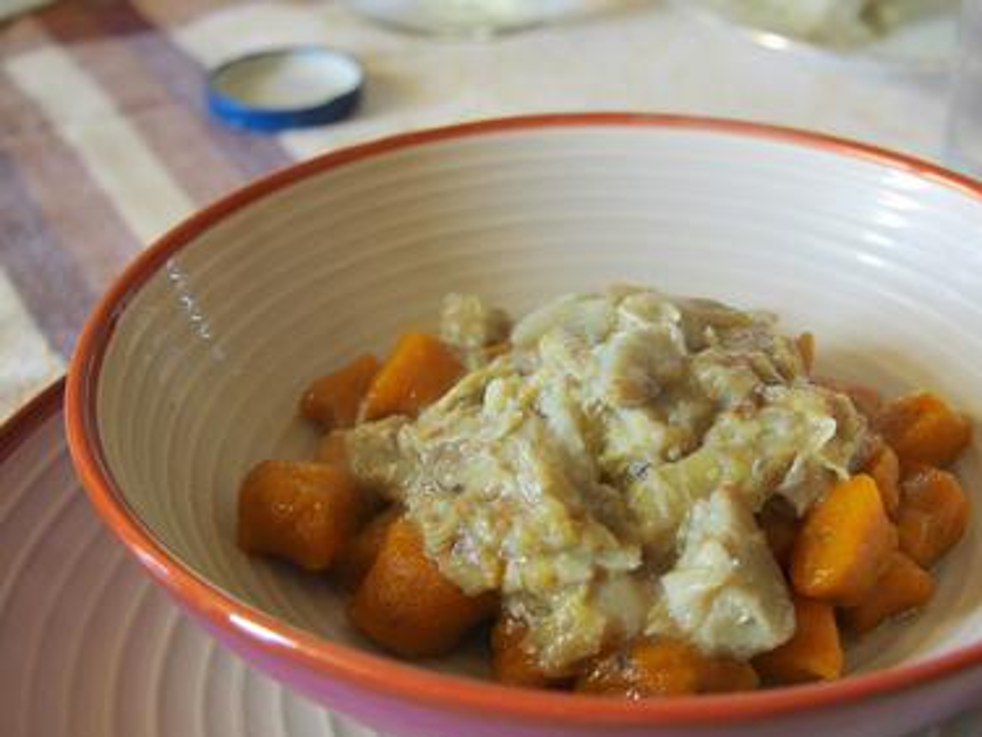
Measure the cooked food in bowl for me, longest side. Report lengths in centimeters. 12.1 centimetres
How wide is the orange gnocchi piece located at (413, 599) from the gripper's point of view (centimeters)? 1.9 centimetres
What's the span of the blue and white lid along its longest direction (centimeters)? 4.4 centimetres
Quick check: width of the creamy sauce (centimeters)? 8.3 centimetres
